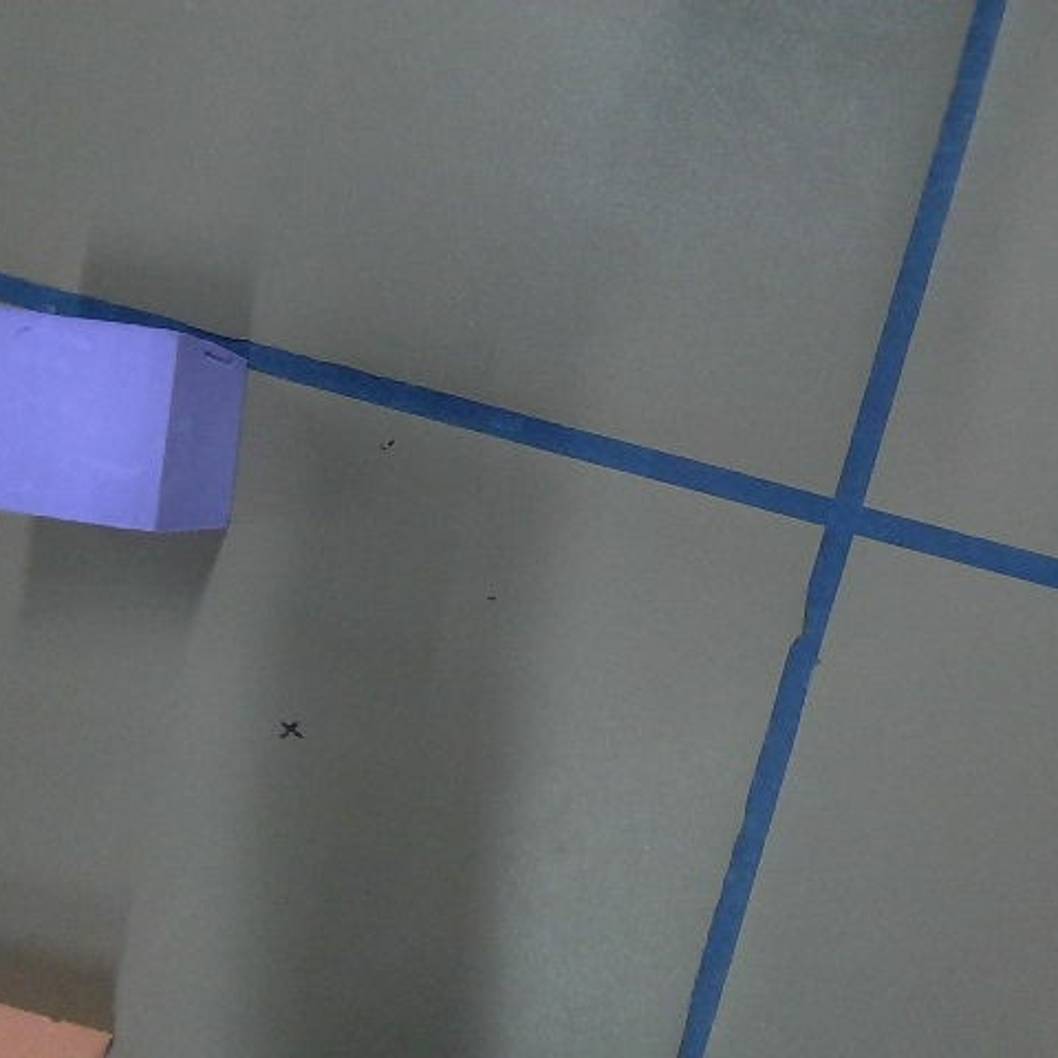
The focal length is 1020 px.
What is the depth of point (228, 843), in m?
0.360
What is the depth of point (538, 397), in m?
0.353
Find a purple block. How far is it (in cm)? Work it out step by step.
Pixel: (104, 424)
Endpoints: (91, 521), (119, 324)
Size in the image = sqrt((119 - 91)^2 + (521 - 324)^2) = 199 px
True size: about 5.8 cm
Distance from the camera = focal length * true size / size in the image = 1020 * 5.8 / 199 = 29.7 cm
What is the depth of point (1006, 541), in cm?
34.9
